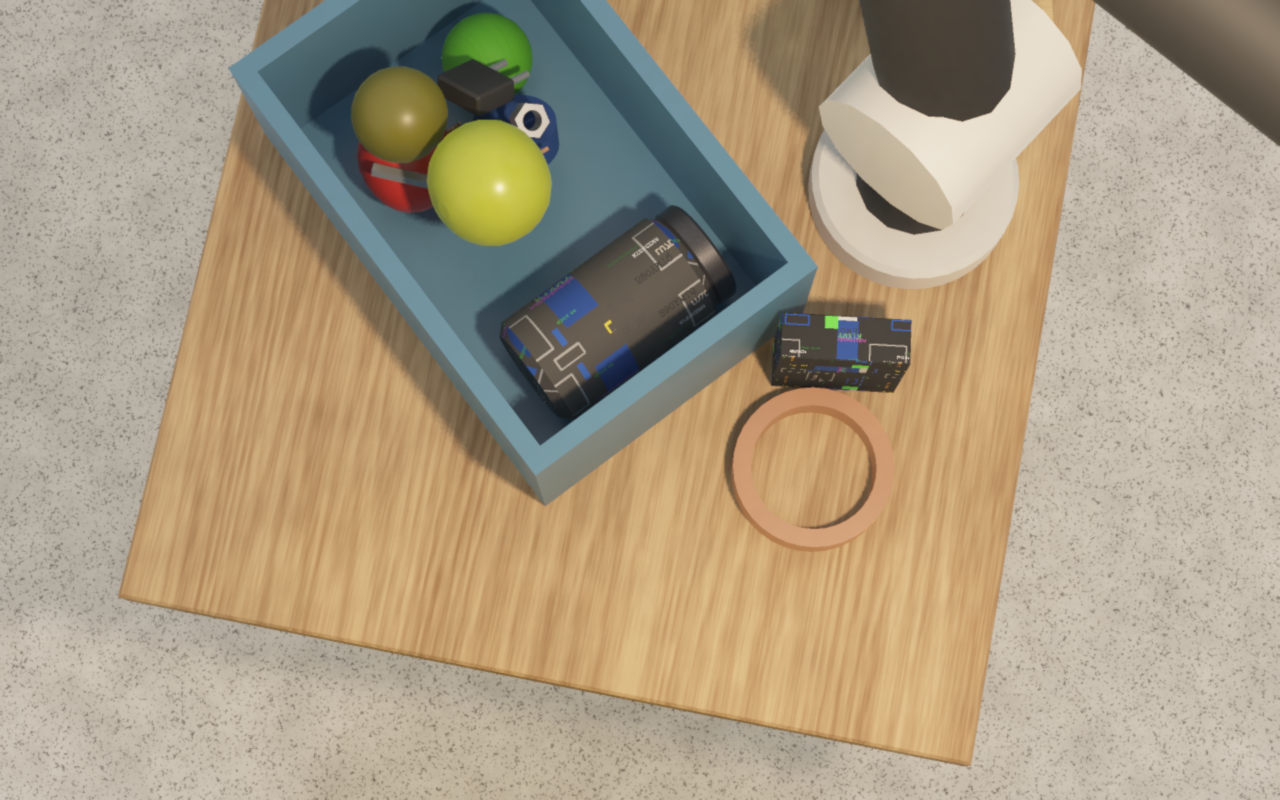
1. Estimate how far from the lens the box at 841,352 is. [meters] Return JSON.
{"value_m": 1.21}
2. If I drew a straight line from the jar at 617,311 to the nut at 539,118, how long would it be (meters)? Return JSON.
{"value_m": 0.13}
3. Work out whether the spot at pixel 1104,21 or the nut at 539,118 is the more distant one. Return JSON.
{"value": "spot at pixel 1104,21"}
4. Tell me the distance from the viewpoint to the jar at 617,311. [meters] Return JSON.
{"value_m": 1.23}
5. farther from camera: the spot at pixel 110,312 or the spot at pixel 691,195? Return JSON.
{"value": "spot at pixel 110,312"}
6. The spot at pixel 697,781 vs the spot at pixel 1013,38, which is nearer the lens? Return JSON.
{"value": "spot at pixel 1013,38"}
